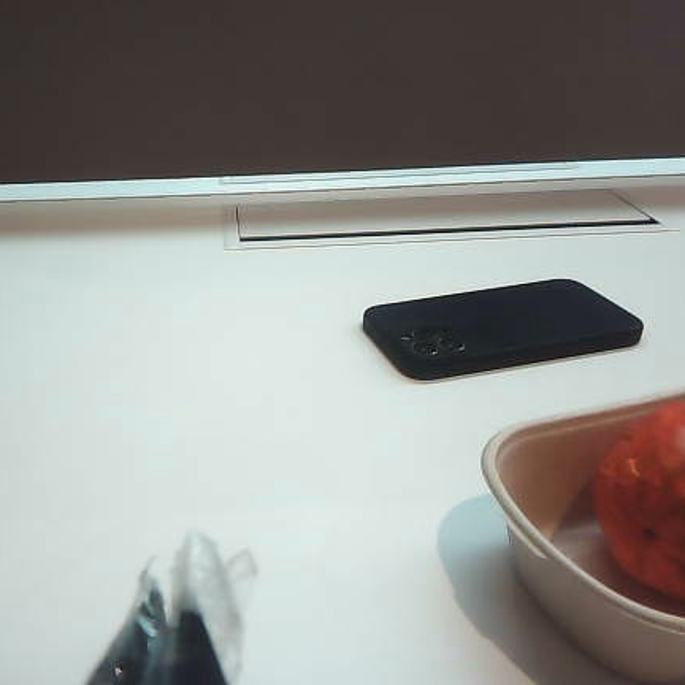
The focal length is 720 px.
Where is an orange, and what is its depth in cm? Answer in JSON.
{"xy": [671, 497], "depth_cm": 25.6}
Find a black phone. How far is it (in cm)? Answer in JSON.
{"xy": [501, 327], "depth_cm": 46.1}
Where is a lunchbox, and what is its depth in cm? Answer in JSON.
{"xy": [581, 603], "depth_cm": 24.1}
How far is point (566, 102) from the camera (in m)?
0.697
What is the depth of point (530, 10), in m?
0.649
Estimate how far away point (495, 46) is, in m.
0.665
